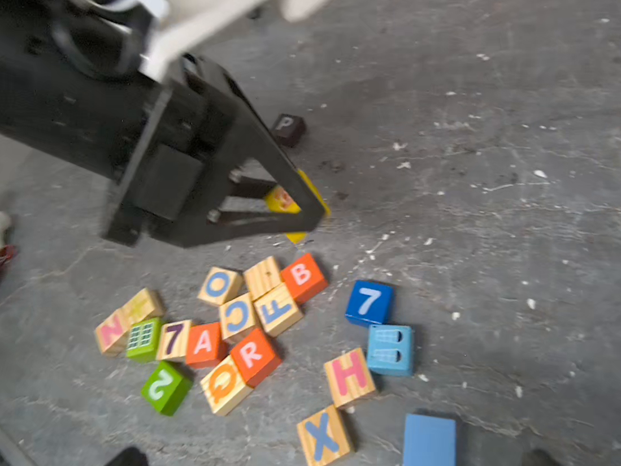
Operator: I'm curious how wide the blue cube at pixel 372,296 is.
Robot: approx. 3.2 centimetres
